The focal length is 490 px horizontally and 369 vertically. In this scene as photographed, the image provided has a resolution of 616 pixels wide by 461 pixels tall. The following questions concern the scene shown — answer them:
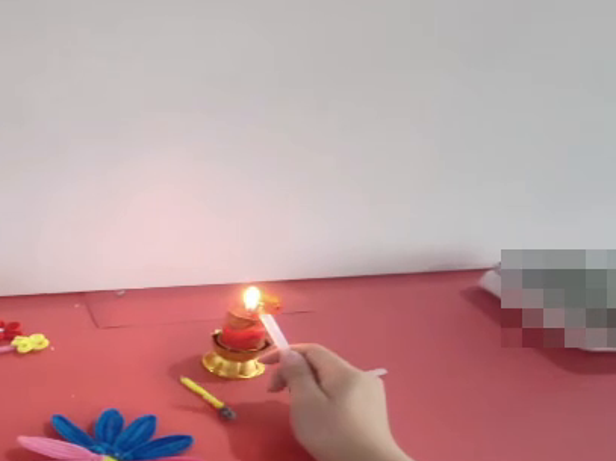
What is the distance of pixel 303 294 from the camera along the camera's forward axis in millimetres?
654

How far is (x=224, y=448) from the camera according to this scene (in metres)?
0.367

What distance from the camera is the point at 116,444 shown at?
328 mm

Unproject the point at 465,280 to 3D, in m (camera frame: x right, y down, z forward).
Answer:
(0.162, 0.081, 0.744)

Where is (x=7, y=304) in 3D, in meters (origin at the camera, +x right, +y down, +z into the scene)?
(-0.298, 0.082, 0.511)

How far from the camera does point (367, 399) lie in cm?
37.2

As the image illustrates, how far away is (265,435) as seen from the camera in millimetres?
396

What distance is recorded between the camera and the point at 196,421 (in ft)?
1.277

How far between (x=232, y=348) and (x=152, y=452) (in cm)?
14.8

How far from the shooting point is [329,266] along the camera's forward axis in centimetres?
72.0

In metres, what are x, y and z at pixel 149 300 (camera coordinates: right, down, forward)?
(-0.146, 0.087, 0.578)

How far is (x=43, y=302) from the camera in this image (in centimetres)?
53.6

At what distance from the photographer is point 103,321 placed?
20.38 inches

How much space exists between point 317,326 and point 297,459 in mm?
223

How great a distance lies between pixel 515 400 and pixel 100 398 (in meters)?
0.330
